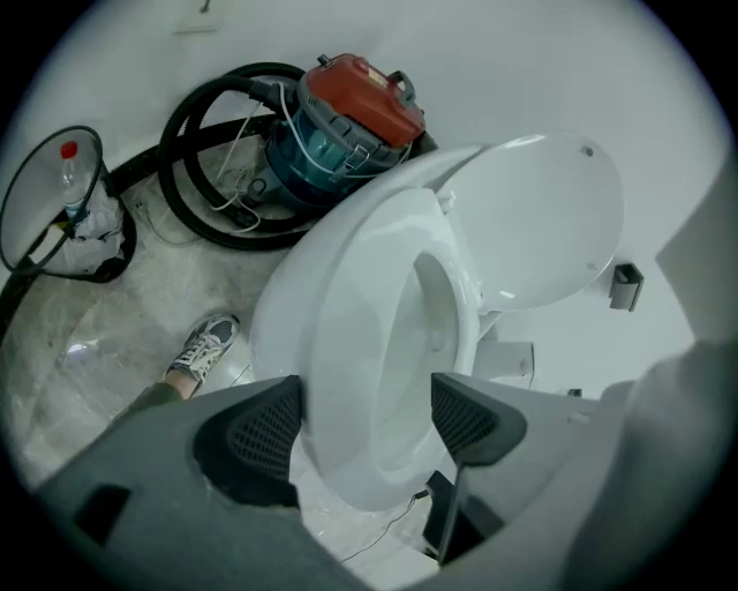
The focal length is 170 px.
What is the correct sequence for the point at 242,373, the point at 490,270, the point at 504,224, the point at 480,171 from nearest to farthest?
1. the point at 480,171
2. the point at 504,224
3. the point at 490,270
4. the point at 242,373

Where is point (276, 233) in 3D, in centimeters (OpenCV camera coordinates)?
(-29.1, -18.5, 49.4)

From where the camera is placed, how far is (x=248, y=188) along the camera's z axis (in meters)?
0.39

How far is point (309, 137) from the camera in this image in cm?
29.2

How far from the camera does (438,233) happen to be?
255mm

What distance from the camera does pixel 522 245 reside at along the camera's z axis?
28.4 centimetres

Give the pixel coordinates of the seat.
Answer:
(359, 334)

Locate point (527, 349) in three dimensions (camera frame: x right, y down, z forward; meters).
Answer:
(0.714, 0.256, 0.605)

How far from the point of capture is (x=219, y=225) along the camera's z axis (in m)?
0.38

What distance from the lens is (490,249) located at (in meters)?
0.32

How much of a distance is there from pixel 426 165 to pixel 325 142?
0.749ft

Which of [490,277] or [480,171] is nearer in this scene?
[480,171]

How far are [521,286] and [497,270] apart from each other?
0.263ft

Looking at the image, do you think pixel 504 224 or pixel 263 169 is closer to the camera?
pixel 504 224

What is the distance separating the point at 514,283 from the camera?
1.104ft

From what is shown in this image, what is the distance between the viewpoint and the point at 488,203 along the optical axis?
0.27 m

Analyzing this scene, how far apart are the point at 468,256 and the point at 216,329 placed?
610 mm

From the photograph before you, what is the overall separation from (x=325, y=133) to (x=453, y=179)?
26.3 cm
